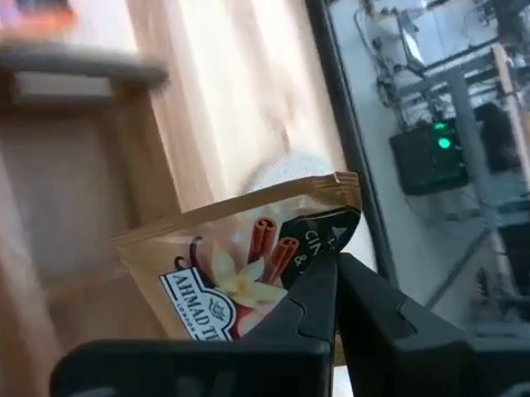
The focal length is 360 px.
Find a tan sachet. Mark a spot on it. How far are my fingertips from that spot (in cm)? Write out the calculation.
Where the fingertips would meet: at (334, 264), depth: about 10.9 cm
Tan sachet: at (215, 260), depth: about 10.7 cm
Forward = object depth - fingertip depth = 10.7 - 10.9 = -0.2 cm
Right of the fingertips: about -3.5 cm
Down from the fingertips: about -0.1 cm
Total distance = sqrt(forward^2 + right^2 + down^2) = sqrt((-0.2)^2 + (-3.5)^2 + (-0.1)^2) = 3.5 cm
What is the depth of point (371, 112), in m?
2.493
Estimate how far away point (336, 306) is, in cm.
8.0
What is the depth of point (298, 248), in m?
0.107
